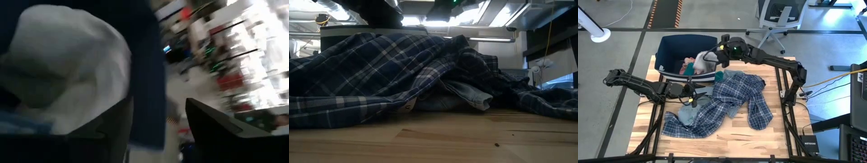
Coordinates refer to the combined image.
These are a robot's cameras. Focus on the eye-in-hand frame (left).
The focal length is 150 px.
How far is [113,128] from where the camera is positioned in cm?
6.7

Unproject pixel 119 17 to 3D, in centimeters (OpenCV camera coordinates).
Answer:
(-7.5, -19.1, 43.6)

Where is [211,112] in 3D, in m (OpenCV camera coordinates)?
(0.036, 0.016, 0.078)

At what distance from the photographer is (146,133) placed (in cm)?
26.9

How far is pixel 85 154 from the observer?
0.143ft

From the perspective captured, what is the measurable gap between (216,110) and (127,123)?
0.176 ft

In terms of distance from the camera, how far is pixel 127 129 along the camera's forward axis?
0.096m

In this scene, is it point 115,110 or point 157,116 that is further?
point 157,116

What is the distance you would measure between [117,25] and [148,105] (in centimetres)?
27.6

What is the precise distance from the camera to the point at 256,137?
0.051m

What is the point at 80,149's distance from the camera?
0.135 feet

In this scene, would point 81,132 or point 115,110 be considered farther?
point 115,110

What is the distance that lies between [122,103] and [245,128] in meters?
0.065

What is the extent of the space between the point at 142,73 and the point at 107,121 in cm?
31.2

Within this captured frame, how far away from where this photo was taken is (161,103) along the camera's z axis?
1.025ft

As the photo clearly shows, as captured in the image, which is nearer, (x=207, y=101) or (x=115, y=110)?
(x=115, y=110)

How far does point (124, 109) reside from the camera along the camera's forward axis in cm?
8.6

